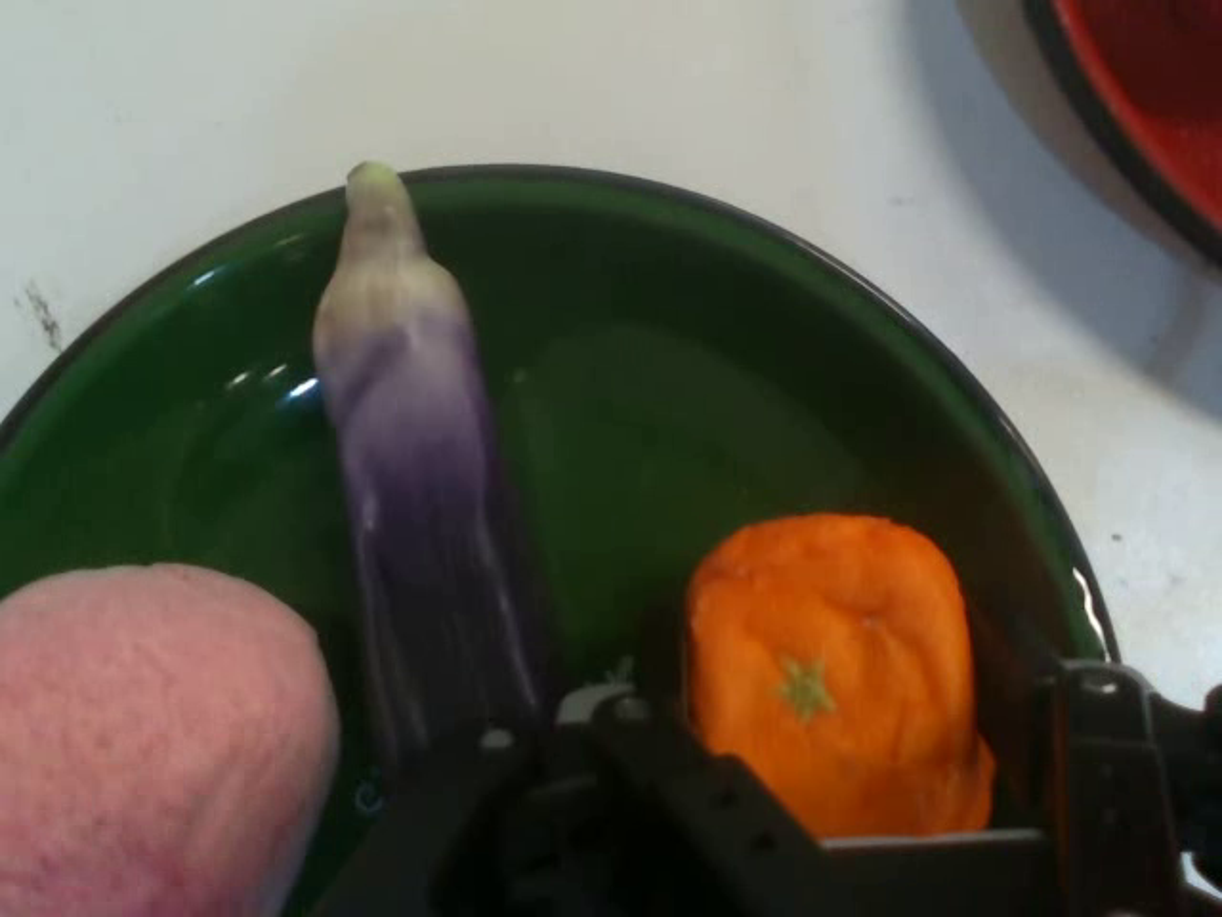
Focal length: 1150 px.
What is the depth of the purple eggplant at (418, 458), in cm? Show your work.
True size ~ 2.8 cm
Edges: (342, 471), (491, 446)
Size in the image = sqrt((491 - 342)**2 + (471 - 446)**2) = 151 px
Distance from the camera = focal length * true size / size in the image = 1150 * 2.8 / 151 = 21.3 cm
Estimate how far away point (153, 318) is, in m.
0.218
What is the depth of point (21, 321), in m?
0.251
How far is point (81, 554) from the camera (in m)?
0.223
